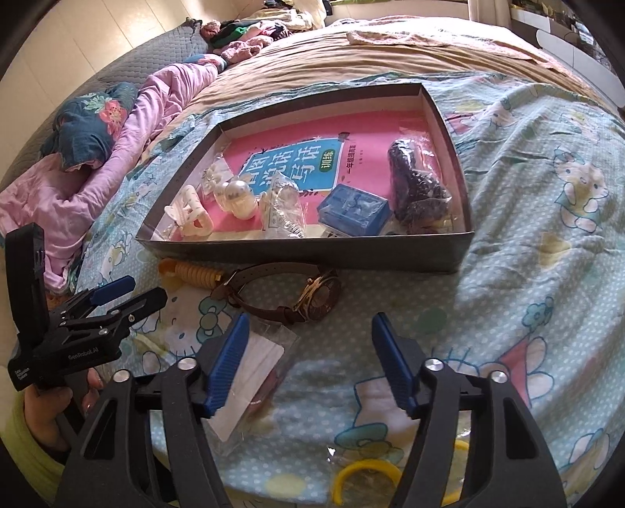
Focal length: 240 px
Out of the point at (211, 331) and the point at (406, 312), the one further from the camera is the point at (211, 331).
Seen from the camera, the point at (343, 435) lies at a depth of 3.9 in.
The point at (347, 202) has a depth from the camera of 6.1 in.
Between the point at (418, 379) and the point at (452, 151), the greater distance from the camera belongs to the point at (452, 151).
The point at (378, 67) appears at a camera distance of 13.7 in.
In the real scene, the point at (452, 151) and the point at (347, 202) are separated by 3.5 in, point to point.
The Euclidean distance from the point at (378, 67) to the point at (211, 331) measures 20.2 in.
